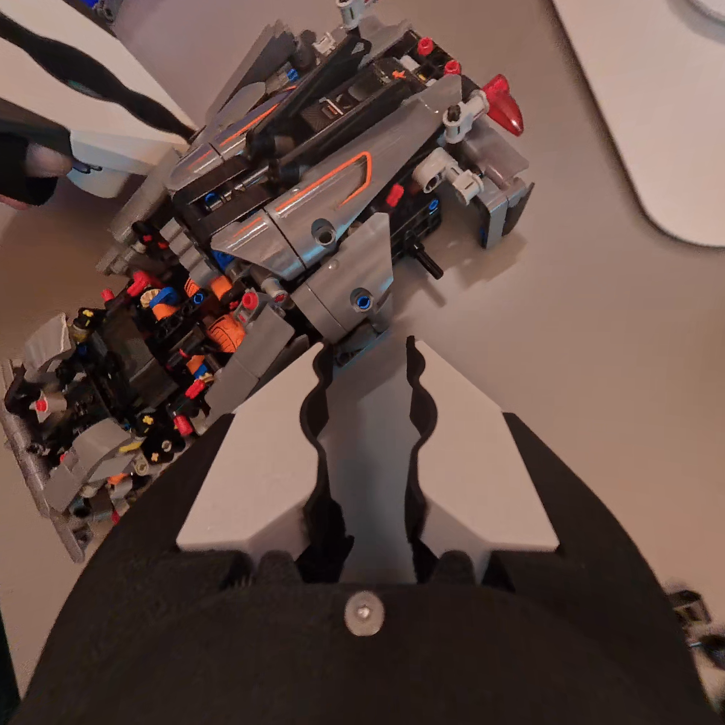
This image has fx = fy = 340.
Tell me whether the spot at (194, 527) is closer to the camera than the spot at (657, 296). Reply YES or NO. YES
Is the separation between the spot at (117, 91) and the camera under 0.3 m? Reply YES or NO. YES
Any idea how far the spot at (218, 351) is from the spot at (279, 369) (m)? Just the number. 0.035
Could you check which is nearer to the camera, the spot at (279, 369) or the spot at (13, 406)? spot at (279, 369)
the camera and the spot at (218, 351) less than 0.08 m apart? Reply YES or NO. NO
